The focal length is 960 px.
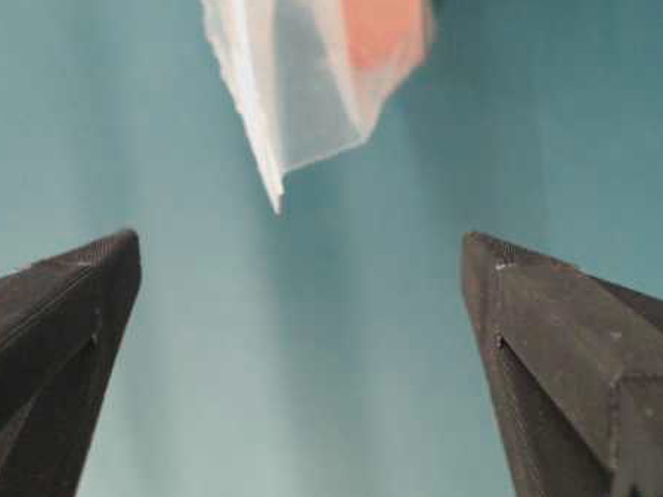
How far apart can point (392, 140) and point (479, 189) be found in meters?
0.038

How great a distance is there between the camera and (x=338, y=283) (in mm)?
372

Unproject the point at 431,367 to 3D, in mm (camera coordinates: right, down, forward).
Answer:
(40, 47, 383)

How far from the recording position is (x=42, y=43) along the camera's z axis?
1.128 ft

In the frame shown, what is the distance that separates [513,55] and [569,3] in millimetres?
27

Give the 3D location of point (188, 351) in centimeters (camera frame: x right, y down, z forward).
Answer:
(-5.6, 4.1, 37.8)

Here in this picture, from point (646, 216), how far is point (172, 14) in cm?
19.3

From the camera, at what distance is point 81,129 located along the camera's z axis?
0.353m

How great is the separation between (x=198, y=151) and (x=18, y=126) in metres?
0.067

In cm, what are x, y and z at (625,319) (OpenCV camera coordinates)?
(3.1, 0.8, 10.4)

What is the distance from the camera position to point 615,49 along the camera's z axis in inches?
13.76

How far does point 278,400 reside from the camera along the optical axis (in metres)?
0.385

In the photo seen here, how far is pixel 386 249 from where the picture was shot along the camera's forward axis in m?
0.369

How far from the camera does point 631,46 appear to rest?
1.146 ft

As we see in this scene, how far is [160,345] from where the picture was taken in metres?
0.378

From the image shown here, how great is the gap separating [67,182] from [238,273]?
73 millimetres

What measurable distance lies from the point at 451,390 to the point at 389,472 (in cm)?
4.4

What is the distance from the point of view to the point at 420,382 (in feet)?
1.261
